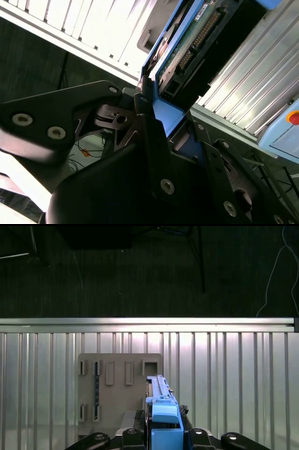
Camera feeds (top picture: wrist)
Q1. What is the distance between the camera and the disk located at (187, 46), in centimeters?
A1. 12.1

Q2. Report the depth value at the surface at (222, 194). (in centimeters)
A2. 7.6

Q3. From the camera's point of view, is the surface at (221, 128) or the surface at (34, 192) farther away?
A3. surface at (221, 128)

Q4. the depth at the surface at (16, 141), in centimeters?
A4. 6.2

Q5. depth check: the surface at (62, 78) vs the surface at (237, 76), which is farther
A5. surface at (62, 78)

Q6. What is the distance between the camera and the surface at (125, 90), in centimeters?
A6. 12.2

